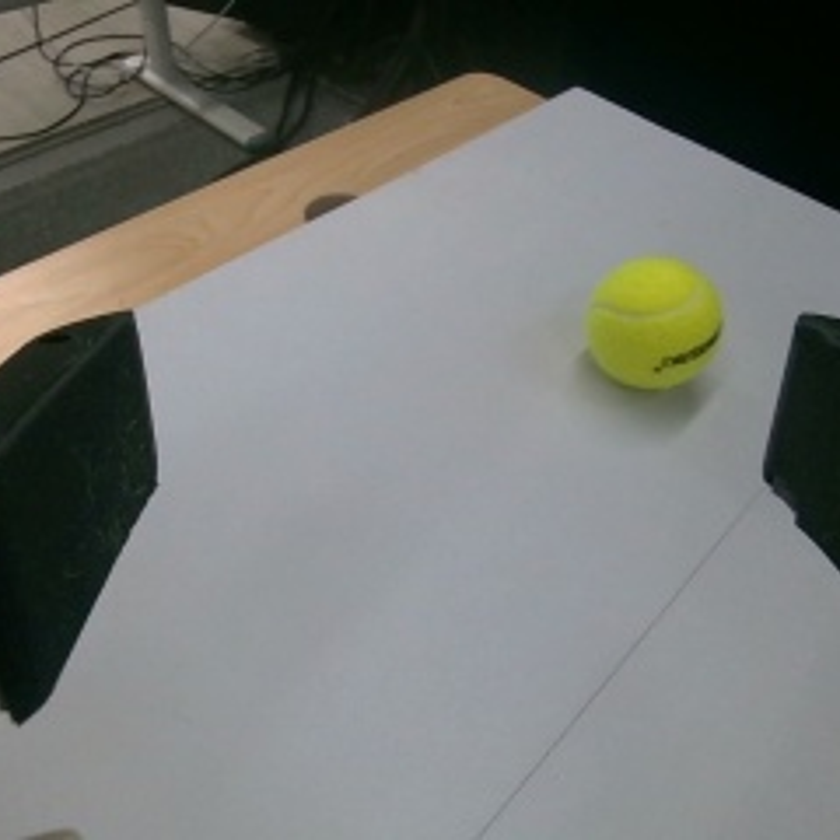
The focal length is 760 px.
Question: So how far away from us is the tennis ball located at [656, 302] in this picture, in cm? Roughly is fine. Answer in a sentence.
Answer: The distance between the lens and the tennis ball located at [656, 302] is 36 cm.

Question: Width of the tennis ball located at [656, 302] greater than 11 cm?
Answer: no

